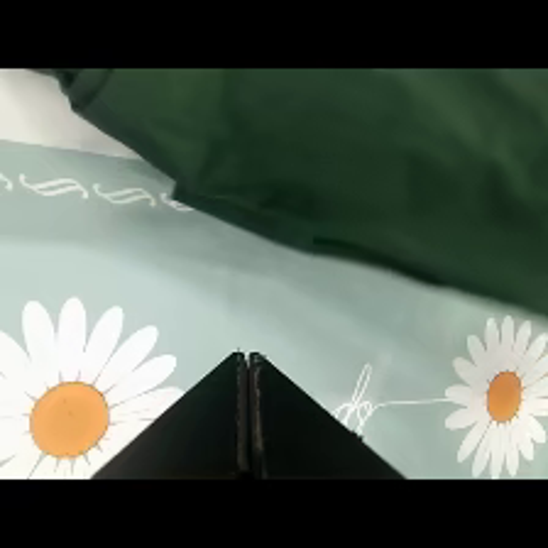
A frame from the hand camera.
Operator: distance from camera to the surface at (x=270, y=355)?
(A) 0.339 metres
(B) 0.485 metres
(C) 0.694 metres
Robot: (A) 0.339 metres
Operator: Is the surface at (x=143, y=280) less than 0.2 metres from the camera?
(A) No
(B) Yes
Robot: (A) No
Operator: please estimate depth for the surface at (x=480, y=294)
(A) 0.171 metres
(B) 0.266 metres
(C) 0.414 metres
Robot: (C) 0.414 metres
Operator: Is the surface at (x=505, y=431) more in the foreground than the surface at (x=228, y=336)?
(A) No
(B) Yes
Robot: (A) No
